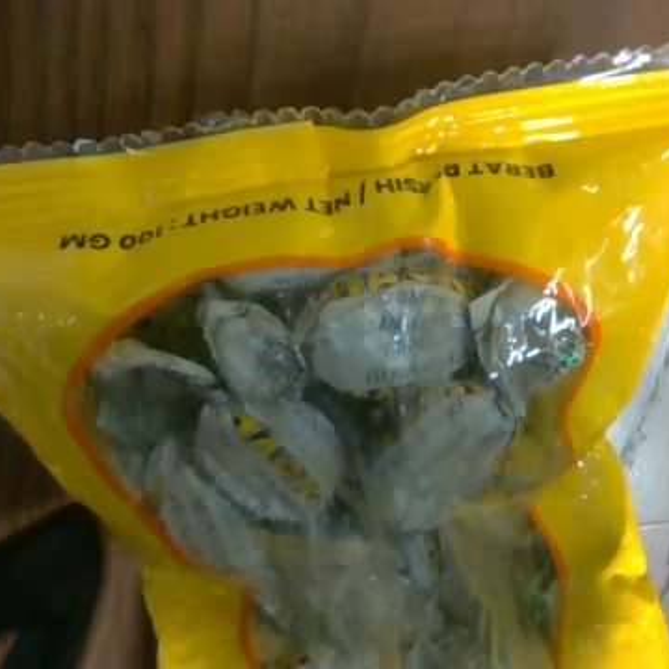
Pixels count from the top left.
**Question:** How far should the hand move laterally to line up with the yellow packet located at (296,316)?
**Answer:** left 1.2 cm

